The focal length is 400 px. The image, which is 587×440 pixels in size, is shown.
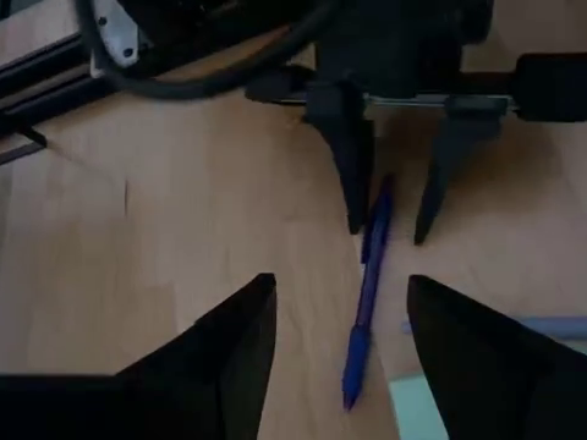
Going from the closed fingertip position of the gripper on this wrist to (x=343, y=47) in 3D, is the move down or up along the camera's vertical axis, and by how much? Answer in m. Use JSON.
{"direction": "up", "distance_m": 0.096}

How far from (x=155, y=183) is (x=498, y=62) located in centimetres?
27.4

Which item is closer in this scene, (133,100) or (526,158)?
(526,158)

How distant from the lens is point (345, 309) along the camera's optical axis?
244mm

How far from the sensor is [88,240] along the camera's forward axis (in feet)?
1.083

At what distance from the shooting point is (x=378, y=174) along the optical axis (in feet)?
0.882

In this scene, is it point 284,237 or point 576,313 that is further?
point 284,237

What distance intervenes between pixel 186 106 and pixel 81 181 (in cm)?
11.6

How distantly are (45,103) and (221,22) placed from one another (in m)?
0.190

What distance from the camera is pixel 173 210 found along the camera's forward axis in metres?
0.313

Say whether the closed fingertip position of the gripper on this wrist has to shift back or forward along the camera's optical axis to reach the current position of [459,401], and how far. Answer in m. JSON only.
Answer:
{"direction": "back", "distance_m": 0.032}

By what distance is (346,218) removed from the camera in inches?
10.39

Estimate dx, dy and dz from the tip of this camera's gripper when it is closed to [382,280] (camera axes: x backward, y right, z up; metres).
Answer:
(-0.134, 0.042, -0.017)

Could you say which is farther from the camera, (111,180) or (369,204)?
(111,180)

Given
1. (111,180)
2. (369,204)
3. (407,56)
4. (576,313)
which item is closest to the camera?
(407,56)

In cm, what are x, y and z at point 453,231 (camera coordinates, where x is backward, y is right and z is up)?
(-23.9, 9.8, -0.7)

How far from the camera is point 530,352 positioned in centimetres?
6.3

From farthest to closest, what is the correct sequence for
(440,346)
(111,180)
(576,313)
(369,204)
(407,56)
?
1. (111,180)
2. (369,204)
3. (576,313)
4. (407,56)
5. (440,346)

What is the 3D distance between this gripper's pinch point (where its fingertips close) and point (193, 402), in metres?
0.066

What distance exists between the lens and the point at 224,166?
31.2cm

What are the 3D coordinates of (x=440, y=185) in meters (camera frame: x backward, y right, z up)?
(-0.210, 0.079, 0.019)

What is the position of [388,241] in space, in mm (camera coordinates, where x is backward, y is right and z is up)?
(-250, 60, -14)

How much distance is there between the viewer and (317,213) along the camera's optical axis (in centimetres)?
27.3

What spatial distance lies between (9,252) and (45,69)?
0.187 m

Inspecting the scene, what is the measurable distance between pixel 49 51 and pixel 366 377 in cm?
42.6

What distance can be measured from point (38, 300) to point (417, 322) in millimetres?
333

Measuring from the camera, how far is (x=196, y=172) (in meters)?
0.319
